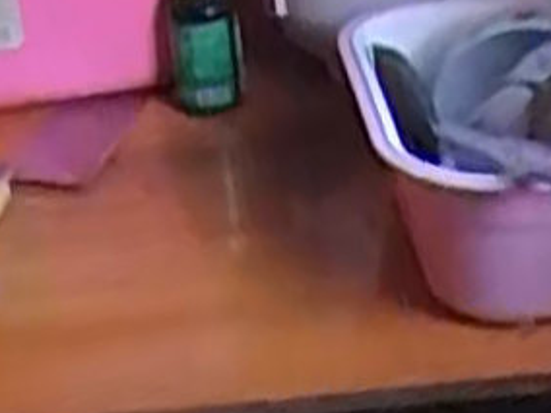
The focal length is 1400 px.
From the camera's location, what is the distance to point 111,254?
89.4cm

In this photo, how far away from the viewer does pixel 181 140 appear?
1.13m

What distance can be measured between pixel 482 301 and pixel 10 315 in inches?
11.53

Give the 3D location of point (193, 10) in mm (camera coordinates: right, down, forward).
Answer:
(-64, -152, 1096)

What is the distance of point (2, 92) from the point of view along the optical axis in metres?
1.11

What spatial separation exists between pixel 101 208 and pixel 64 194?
4.1 cm

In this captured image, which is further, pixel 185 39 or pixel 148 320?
pixel 185 39

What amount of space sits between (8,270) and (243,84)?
0.33 m

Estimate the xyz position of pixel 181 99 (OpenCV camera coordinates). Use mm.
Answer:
(-76, -86, 1136)

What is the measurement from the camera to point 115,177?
1.04 metres

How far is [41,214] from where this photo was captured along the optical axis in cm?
96.3

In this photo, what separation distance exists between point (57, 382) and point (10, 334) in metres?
0.04

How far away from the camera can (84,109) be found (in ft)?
3.75

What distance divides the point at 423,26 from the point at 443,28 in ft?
0.04

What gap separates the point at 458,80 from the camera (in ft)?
3.10

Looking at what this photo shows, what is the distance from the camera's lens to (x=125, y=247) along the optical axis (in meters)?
0.89

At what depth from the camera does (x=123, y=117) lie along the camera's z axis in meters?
1.14

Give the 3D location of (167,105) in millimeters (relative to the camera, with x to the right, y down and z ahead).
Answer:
(-87, -81, 1132)

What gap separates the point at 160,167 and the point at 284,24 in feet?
0.51
